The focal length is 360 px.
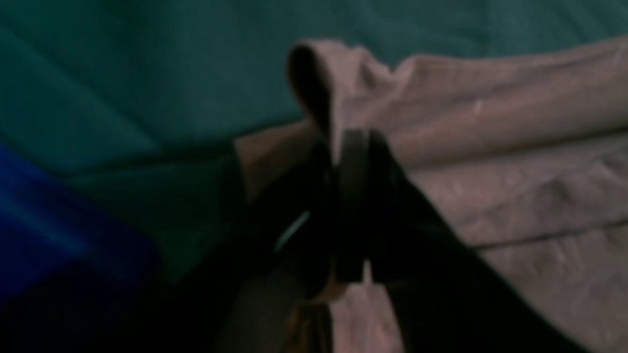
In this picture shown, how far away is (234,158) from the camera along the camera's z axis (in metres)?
0.15

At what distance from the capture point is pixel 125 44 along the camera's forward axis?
13.5 cm

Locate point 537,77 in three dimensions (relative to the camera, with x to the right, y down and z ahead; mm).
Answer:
(103, -46, 154)

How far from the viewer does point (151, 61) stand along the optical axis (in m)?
0.14

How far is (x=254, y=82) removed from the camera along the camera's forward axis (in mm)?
143

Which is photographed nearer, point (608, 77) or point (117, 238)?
point (117, 238)

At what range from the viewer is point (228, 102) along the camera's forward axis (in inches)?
5.63

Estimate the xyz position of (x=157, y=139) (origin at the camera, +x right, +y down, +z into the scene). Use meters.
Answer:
(-0.059, -0.014, 0.142)

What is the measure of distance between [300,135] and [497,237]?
10.6 centimetres

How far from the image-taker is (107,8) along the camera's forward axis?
132mm

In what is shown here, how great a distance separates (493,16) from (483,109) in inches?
1.63

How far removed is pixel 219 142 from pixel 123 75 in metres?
0.04

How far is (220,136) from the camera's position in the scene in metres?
0.14

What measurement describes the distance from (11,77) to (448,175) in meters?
0.17

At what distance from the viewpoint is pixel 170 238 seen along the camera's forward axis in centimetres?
14.9

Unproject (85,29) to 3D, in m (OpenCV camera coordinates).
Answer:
(-0.079, -0.051, 0.133)

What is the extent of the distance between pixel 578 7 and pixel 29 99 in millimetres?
229

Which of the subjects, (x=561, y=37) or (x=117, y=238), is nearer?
(x=117, y=238)

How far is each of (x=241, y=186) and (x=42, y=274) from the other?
0.07 metres

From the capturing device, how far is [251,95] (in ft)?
0.47
